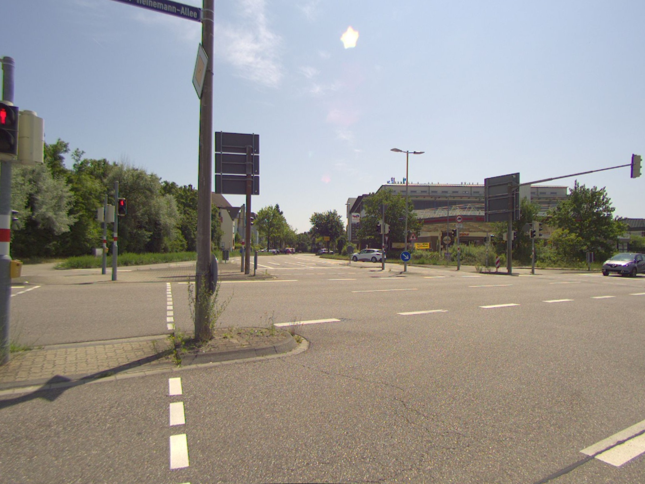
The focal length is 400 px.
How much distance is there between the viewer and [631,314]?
966 centimetres

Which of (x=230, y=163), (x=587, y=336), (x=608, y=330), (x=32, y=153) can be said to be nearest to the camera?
(x=32, y=153)

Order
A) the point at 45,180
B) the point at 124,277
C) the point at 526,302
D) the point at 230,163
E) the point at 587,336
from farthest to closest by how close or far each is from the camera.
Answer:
1. the point at 45,180
2. the point at 230,163
3. the point at 124,277
4. the point at 526,302
5. the point at 587,336

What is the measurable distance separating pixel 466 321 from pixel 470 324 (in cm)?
28

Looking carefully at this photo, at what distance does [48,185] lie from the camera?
25943mm

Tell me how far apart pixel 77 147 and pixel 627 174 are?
3815 cm

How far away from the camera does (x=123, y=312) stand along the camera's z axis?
303 inches

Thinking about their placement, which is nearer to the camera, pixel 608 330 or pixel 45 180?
pixel 608 330

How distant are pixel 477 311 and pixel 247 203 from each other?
1280 centimetres

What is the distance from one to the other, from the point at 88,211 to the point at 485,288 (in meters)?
34.5

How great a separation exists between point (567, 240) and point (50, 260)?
1869 inches

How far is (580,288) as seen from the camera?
15.8 meters

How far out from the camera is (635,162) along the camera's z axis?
21.9m

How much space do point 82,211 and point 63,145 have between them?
18.3ft

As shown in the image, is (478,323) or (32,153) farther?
(478,323)

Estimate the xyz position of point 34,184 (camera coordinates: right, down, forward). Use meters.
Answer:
(-19.76, -3.81, 26.51)

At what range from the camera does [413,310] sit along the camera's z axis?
8903 mm

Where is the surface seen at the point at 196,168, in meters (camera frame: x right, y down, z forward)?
(-1.84, -1.03, 5.75)

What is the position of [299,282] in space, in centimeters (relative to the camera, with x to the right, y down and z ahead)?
(-84, 141, 1446)

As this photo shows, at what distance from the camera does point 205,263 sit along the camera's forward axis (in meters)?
5.82

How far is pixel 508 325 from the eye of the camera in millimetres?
7741

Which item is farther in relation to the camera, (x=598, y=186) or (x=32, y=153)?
(x=598, y=186)

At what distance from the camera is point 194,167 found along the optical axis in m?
5.74
